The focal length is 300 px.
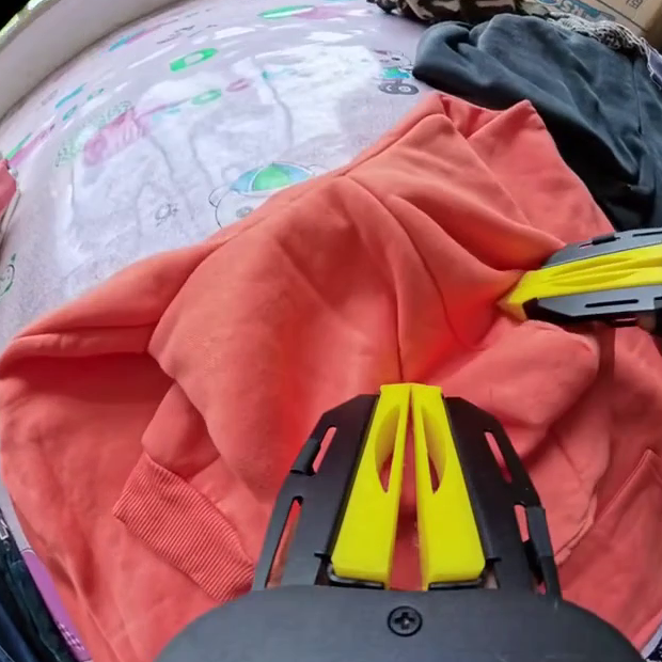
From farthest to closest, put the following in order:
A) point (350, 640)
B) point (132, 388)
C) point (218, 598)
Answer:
1. point (132, 388)
2. point (218, 598)
3. point (350, 640)

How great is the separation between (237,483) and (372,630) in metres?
0.154

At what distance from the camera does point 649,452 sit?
0.560 ft

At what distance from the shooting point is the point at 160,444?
17.5cm

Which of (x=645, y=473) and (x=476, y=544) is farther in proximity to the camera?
(x=645, y=473)

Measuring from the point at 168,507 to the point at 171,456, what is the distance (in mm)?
36

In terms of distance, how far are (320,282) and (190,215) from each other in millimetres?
178

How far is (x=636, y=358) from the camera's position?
20.6 cm

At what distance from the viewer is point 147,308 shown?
0.606 ft

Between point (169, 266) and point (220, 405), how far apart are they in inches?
3.99

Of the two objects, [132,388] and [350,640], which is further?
[132,388]

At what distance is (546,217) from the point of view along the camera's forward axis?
247 millimetres

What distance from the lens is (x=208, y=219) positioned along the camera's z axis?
10.82 inches

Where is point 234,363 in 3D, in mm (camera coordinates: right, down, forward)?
(-53, 16, 160)

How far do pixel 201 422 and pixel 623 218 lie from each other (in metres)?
0.542

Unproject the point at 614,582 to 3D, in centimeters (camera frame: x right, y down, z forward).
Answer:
(26.2, 22.9, 12.4)

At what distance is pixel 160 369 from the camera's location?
0.199 meters

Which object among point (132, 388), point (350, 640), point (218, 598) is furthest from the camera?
point (132, 388)

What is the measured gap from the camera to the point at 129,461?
0.177 metres

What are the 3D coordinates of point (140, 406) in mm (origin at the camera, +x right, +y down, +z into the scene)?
(-138, 45, 190)

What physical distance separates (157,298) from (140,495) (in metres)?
0.130

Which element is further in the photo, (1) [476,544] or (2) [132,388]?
(2) [132,388]

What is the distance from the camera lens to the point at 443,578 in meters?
0.048
